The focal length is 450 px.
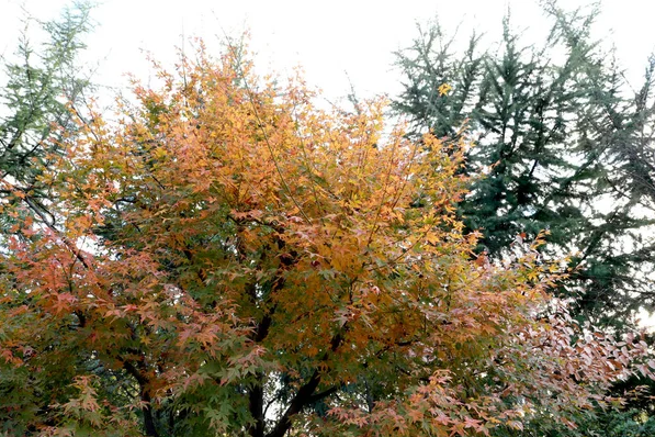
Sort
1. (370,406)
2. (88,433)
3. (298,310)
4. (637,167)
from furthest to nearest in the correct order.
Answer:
(637,167)
(370,406)
(298,310)
(88,433)

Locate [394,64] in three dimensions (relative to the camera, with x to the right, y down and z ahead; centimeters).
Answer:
(171, -394, 1162)

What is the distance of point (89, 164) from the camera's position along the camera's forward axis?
439 centimetres

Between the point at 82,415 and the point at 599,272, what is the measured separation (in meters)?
9.89

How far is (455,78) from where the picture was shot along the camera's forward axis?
11.6 meters

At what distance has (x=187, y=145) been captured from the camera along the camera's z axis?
11.7ft

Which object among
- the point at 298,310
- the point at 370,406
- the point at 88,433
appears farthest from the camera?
the point at 370,406

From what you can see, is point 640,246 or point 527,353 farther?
point 640,246

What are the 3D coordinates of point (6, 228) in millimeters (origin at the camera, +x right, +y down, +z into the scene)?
(-4789, 155, 6779)

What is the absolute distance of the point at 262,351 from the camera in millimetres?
3127

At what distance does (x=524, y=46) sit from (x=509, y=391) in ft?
33.1

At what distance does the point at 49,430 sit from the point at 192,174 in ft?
6.66

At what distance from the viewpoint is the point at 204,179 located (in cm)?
361

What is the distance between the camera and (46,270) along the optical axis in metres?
3.25

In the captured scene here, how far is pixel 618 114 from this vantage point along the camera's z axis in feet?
34.2

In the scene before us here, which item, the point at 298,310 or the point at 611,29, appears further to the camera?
the point at 611,29

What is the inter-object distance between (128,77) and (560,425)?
6271mm

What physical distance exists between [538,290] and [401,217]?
170cm

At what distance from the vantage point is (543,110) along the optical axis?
11.2 meters

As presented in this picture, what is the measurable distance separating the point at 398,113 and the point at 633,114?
5.20 m

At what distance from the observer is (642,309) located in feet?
31.9

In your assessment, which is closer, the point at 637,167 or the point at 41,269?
the point at 41,269

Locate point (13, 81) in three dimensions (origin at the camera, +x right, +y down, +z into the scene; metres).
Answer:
(-4.86, -2.12, 7.05)
